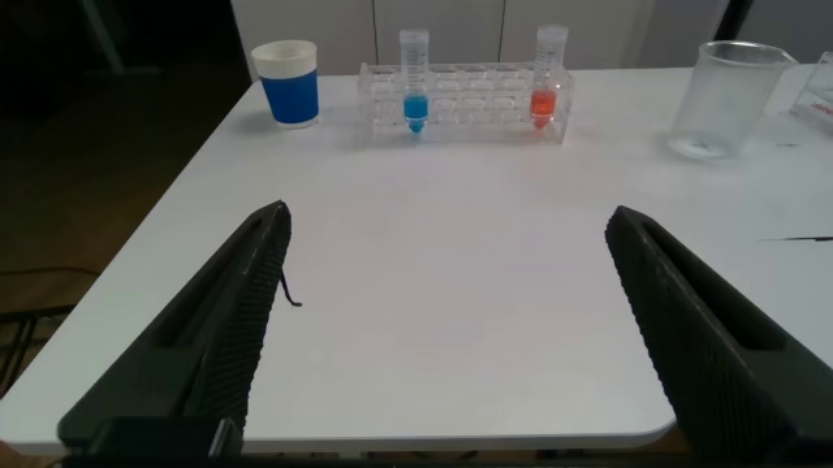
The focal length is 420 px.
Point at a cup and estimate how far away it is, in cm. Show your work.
Location: (284, 57)
Opposite edges: (283, 40), (287, 127)
Apparent size = √((287 − 283)² + (127 − 40)²) = 87 px
Real size ≈ 10.8 cm
Depth = focal length × real size ÷ apparent size = 420 × 10.8 ÷ 87 = 52.1 cm
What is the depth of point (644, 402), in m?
0.26
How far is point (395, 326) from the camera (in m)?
0.30
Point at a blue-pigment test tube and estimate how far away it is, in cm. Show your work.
Location: (411, 37)
Opposite edges: (414, 30), (414, 133)
Apparent size = 133 − 30 = 103 px
Real size ≈ 10.9 cm
Depth = focal length × real size ÷ apparent size = 420 × 10.9 ÷ 103 = 44.4 cm
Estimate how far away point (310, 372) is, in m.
0.28
